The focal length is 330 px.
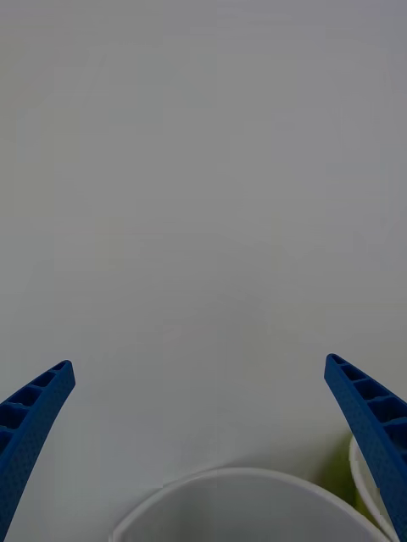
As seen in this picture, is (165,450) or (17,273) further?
(165,450)

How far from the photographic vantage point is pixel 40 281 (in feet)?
0.664

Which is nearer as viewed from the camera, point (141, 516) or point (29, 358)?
point (29, 358)

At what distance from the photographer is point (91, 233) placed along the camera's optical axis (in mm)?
210

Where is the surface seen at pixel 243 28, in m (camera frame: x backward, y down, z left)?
(-0.245, -0.182, -0.031)

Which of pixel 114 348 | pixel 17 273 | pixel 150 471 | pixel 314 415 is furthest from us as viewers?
pixel 314 415

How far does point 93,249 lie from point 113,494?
0.599ft

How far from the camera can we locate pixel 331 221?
10.51 inches

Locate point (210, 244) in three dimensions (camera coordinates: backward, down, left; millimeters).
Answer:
(-234, -20, -6)

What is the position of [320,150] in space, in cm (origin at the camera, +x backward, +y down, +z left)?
(-26.0, -9.6, -9.3)

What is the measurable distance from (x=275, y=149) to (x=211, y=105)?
5.7 centimetres

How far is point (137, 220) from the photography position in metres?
0.218

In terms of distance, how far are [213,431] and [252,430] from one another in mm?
36

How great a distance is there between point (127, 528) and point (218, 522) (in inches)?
2.90

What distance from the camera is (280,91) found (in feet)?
0.828

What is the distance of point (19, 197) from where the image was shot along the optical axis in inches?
7.79

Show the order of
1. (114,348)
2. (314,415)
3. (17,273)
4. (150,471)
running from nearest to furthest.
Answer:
(17,273) < (114,348) < (150,471) < (314,415)

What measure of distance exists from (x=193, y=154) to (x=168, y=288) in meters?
0.094

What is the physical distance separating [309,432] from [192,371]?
14.0 centimetres

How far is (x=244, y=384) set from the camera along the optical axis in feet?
0.863

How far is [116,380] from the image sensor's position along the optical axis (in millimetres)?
224

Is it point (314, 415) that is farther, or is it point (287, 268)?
point (314, 415)

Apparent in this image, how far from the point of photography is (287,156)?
25.1 cm
